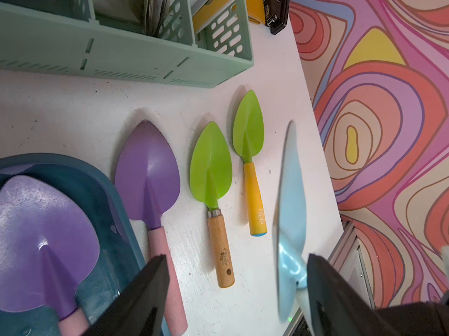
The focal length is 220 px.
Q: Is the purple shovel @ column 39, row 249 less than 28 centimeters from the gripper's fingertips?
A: yes
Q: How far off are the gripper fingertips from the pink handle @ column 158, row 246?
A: 6.7 inches
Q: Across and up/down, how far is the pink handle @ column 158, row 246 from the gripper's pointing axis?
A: 3.3 inches left; 4.3 inches down
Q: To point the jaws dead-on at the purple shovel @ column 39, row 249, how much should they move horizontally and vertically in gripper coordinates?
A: 6.4 inches left; 2.5 inches down
